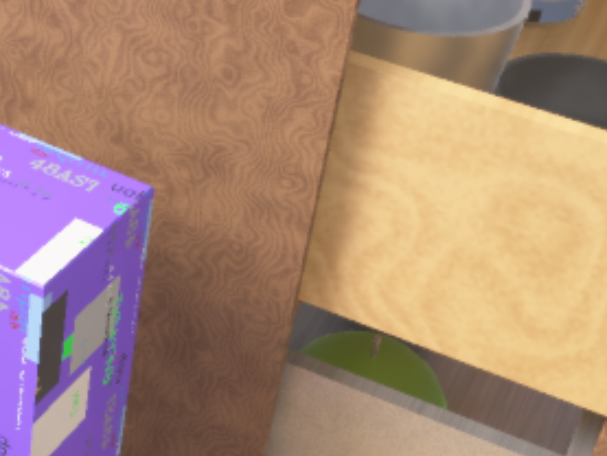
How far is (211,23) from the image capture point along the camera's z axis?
483mm

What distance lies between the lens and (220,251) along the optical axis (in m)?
0.529

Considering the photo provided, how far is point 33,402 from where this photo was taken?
17.77 inches

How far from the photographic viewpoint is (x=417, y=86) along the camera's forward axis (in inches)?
18.86
